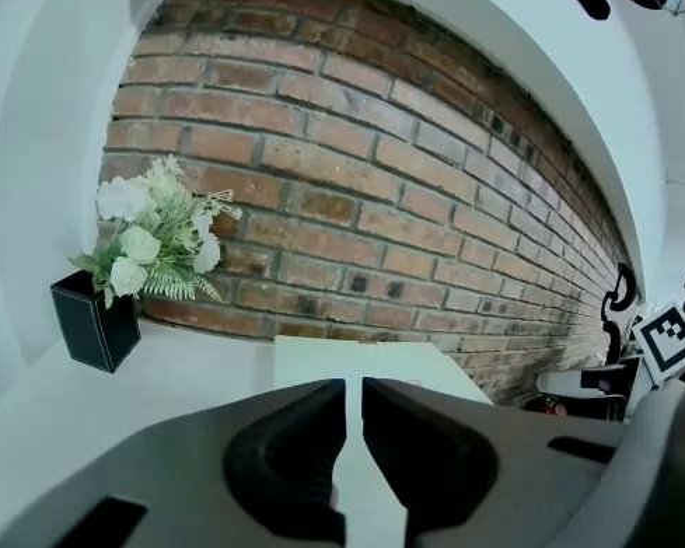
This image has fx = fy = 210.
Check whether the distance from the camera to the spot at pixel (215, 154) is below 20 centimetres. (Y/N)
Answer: N
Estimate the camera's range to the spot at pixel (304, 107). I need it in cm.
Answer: The depth is 28.7 centimetres.
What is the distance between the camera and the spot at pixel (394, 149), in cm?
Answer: I'd say 33.5 centimetres.
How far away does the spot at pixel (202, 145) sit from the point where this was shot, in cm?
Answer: The camera is 27.3 centimetres from the spot at pixel (202, 145).
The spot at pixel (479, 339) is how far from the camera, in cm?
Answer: Estimated at 53.2 centimetres.
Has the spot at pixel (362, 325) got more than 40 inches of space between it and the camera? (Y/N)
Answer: N
